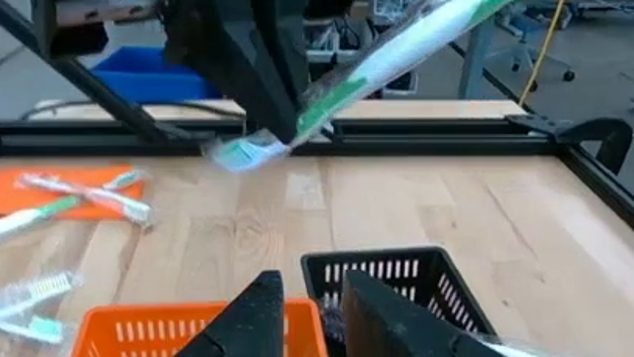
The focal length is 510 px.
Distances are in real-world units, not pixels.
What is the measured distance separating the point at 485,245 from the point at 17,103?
286.7cm

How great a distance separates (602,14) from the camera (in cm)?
497.6

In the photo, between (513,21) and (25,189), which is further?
(513,21)

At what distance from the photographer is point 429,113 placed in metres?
0.761

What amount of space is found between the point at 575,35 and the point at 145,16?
15.775 ft

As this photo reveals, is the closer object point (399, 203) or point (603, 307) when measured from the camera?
point (603, 307)

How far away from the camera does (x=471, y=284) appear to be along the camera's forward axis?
17.39 inches

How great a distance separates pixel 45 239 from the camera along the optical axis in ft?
1.509

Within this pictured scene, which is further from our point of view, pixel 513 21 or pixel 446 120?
pixel 513 21

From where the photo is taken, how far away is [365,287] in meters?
0.095

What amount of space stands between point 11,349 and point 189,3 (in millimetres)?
295

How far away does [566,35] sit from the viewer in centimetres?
438.0

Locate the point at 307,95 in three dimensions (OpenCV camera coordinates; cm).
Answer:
(-0.5, -3.7, 23.1)

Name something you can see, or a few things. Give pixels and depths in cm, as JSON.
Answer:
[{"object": "toothbrush", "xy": [415, 28], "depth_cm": 19.6}]

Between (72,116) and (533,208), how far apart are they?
0.606 meters

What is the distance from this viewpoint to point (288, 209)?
1.734ft

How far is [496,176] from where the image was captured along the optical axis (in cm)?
61.4

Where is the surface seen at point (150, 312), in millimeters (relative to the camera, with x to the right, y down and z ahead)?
(-110, 89, 319)
